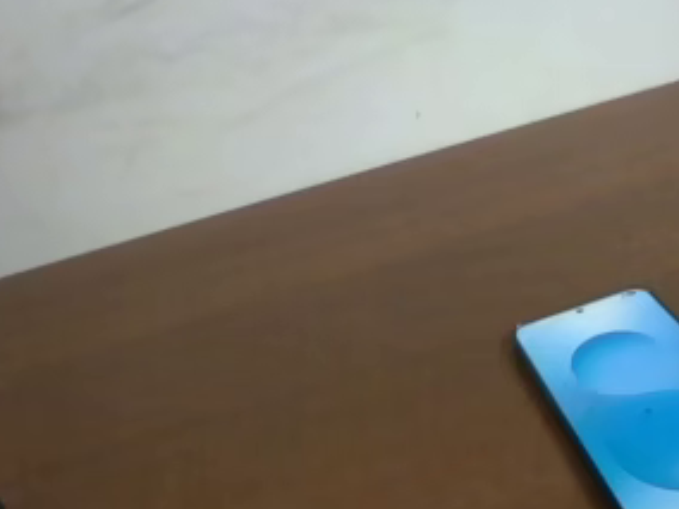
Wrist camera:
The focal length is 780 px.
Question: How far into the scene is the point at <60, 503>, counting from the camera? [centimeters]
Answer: Maybe 38.4 centimeters.

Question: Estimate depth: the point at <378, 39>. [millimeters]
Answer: The point at <378, 39> sits about 592 millimeters away.

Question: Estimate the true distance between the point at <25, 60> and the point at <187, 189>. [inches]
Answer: It comes to 5.8 inches.

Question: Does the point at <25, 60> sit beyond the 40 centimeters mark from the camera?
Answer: Yes

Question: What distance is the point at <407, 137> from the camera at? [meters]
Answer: Depth: 0.631 meters.

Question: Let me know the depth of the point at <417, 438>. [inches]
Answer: 14.0 inches.

